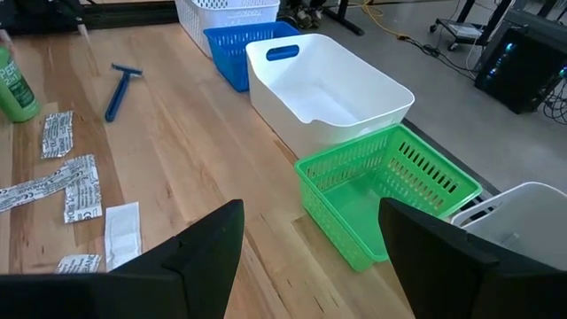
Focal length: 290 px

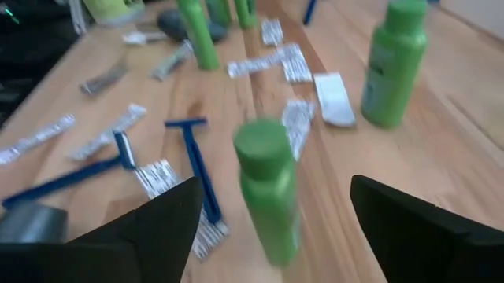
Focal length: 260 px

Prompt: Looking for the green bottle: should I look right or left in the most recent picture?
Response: Right

